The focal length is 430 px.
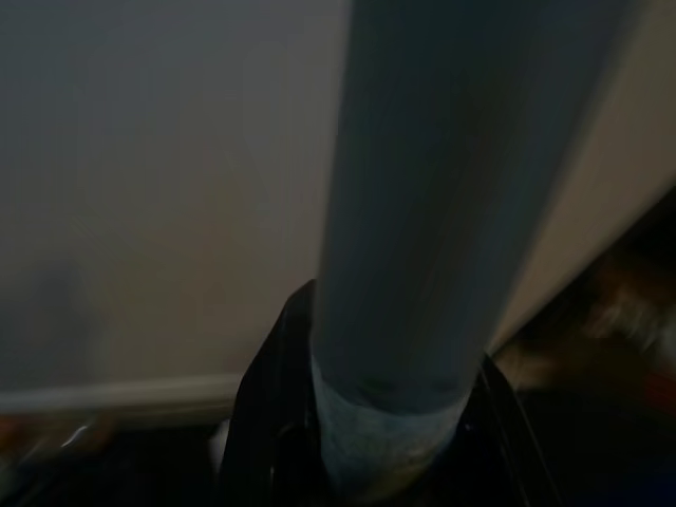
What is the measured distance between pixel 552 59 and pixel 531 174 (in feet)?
0.050

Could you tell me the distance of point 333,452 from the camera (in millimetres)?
64

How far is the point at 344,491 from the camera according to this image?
6.6cm

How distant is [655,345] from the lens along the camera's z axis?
1.013m

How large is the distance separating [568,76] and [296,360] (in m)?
0.053

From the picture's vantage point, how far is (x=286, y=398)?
0.061 metres

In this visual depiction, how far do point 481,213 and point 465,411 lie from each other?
1.19 inches

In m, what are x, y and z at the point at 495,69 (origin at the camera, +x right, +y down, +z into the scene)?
(0.017, -0.020, 0.047)

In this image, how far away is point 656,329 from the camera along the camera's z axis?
1025mm

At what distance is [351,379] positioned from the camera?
2.36 inches

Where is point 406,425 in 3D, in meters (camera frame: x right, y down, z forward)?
(0.009, 0.025, 0.060)

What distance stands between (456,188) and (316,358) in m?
0.032

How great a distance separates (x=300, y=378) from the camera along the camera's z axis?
6.4 centimetres

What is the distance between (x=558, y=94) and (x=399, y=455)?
0.053 meters

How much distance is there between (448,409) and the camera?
0.204 feet

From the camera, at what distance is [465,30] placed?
46mm

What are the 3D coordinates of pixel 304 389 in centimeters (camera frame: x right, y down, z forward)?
(-0.5, 2.0, 6.3)
